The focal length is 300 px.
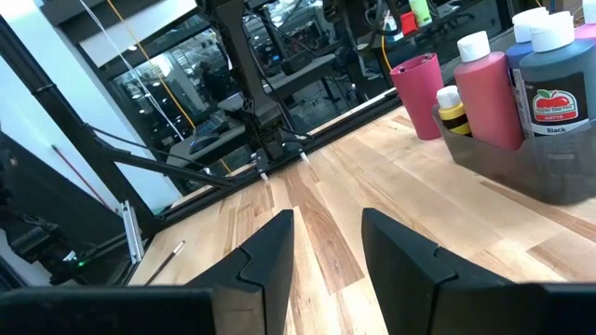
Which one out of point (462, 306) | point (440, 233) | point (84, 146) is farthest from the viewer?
point (84, 146)

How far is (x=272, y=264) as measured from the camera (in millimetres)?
65

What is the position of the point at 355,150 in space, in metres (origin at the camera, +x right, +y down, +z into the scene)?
(0.106, -0.041, 0.643)

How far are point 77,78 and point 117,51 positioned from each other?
52.6 cm

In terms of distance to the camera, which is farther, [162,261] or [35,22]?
[35,22]

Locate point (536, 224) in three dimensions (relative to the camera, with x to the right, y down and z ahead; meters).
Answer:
(0.220, 0.053, 0.285)

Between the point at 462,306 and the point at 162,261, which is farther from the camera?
the point at 162,261

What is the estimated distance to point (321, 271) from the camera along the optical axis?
366mm

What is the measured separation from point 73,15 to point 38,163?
5.414ft

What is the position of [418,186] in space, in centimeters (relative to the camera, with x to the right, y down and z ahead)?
(15.9, 2.4, 42.5)

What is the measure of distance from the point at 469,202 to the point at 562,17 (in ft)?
0.65

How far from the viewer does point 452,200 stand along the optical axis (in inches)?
14.53

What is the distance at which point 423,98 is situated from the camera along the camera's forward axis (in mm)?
494

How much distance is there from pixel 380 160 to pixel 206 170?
0.69 meters

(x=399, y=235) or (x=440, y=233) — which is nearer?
(x=399, y=235)

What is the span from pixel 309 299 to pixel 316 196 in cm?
22.9

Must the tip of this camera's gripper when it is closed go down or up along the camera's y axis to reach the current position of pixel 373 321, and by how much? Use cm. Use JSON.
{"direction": "down", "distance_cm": 12.1}

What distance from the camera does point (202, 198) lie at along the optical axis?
0.79 meters

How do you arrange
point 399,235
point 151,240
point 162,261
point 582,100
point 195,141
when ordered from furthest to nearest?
1. point 195,141
2. point 151,240
3. point 162,261
4. point 582,100
5. point 399,235

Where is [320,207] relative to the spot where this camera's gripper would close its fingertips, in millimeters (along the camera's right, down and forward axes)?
(15, 45, 391)

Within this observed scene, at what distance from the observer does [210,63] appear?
381.3 centimetres

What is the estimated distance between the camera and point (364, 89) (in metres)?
3.46

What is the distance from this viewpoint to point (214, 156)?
1147 millimetres

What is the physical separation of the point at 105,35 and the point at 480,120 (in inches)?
166.65

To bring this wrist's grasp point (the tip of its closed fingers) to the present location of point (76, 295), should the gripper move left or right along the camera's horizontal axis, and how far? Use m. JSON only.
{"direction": "left", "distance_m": 0.037}

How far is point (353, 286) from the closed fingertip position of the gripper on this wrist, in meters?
0.24

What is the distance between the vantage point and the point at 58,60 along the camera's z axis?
127.43 inches
